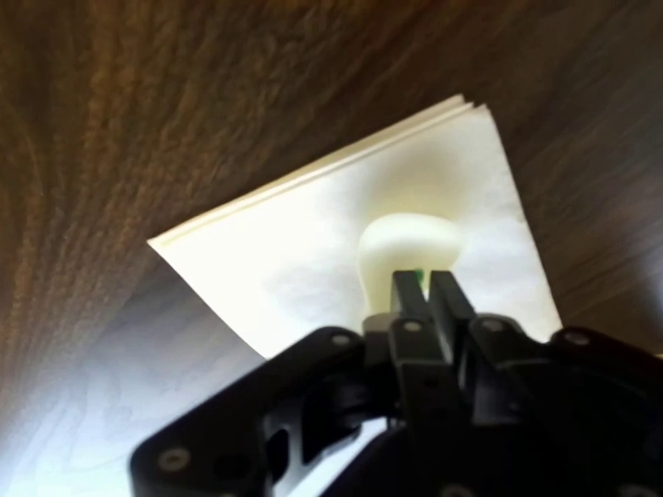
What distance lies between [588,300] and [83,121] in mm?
198

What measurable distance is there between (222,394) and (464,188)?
10.6 cm

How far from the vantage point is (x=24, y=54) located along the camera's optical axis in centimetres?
14.0

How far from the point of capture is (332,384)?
11.5 cm

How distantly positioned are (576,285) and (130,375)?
0.20 meters

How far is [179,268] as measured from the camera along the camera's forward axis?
195 millimetres

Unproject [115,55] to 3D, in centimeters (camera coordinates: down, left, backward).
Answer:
(-5.3, 5.9, -14.0)

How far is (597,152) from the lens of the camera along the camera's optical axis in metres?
0.16

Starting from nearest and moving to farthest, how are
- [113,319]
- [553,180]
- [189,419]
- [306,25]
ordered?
[189,419]
[306,25]
[553,180]
[113,319]

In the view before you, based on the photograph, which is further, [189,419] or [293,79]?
[293,79]

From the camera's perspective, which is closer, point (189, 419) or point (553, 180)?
point (189, 419)

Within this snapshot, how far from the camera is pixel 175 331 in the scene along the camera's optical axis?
0.731 feet

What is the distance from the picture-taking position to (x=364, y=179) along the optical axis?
16.6 centimetres

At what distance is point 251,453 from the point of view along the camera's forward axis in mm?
86

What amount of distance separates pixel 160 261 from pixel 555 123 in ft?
0.48

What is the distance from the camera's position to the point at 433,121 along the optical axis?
15.3 centimetres

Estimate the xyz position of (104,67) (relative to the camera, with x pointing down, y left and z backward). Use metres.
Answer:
(-0.051, 0.064, -0.142)

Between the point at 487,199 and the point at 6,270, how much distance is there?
18.3cm

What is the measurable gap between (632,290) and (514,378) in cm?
13.5

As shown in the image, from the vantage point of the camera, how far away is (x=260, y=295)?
0.20m

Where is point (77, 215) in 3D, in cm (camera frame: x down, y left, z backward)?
(-1.2, 8.9, -17.8)

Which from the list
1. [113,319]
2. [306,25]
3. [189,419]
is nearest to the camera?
[189,419]

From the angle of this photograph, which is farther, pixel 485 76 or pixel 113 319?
pixel 113 319
